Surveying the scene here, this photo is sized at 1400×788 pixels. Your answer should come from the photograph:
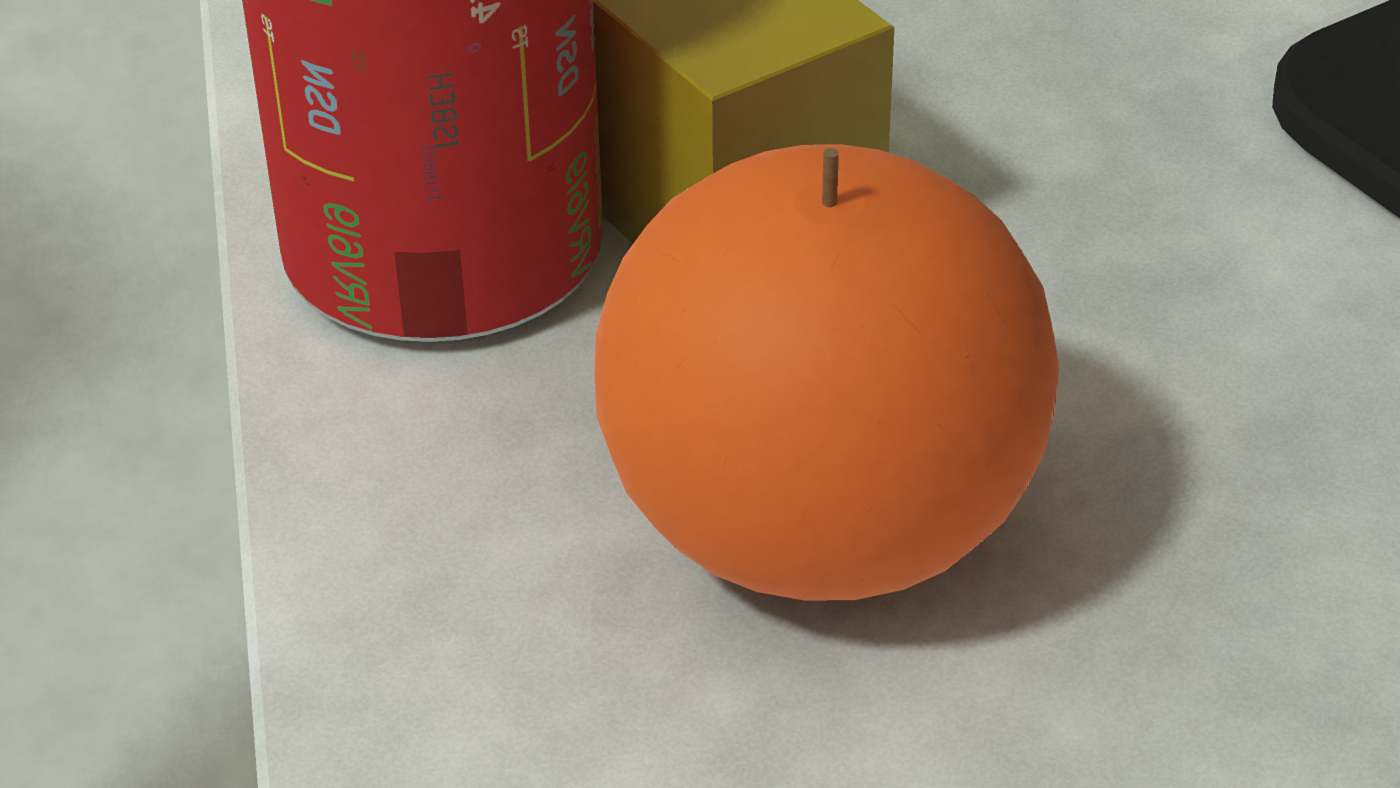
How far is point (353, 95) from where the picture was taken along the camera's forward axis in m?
0.47

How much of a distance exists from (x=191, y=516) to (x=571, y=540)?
36.39 inches

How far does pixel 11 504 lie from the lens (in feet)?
4.50

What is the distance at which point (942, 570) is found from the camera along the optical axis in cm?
44.5

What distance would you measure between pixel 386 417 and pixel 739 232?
105mm

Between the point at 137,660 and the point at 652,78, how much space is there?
85.5 centimetres

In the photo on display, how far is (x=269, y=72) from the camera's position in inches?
19.01

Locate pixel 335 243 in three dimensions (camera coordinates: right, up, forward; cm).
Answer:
(-7.0, 2.9, 49.9)

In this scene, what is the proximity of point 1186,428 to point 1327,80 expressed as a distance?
10.9cm

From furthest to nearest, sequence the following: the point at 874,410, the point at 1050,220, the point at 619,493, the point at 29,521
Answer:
1. the point at 29,521
2. the point at 1050,220
3. the point at 619,493
4. the point at 874,410

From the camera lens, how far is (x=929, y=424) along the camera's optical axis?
0.41 metres

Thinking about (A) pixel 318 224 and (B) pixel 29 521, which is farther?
(B) pixel 29 521

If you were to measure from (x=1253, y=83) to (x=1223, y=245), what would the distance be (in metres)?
0.06

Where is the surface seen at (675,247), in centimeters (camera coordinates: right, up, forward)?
(-0.4, 2.4, 42.9)

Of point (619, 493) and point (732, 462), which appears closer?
point (732, 462)

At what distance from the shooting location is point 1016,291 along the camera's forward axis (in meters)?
0.43

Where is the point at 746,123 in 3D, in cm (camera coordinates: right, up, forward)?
(0.9, 5.1, 49.2)

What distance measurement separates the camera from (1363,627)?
17.91 inches

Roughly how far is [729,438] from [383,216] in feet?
0.34

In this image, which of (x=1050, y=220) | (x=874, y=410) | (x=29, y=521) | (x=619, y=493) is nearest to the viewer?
(x=874, y=410)

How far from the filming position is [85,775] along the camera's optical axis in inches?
48.55

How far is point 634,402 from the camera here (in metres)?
0.43

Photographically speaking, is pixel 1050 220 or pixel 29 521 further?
pixel 29 521
